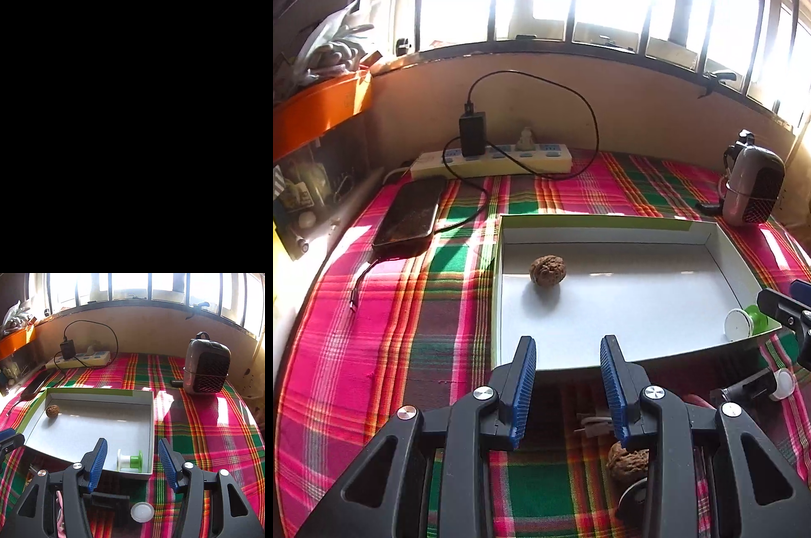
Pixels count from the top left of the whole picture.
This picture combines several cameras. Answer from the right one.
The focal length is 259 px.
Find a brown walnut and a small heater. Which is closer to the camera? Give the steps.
Brown walnut: at (547, 269), depth ≈ 20.3 cm
Small heater: at (754, 187), depth ≈ 27.7 cm
Comparison: 20.3 < 27.7
Closer: brown walnut
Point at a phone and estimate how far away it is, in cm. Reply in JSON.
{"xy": [410, 214], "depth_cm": 25.9}
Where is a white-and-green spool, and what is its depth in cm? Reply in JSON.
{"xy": [744, 323], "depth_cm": 17.8}
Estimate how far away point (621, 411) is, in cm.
7.2
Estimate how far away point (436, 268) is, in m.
0.22
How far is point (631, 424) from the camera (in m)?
0.07
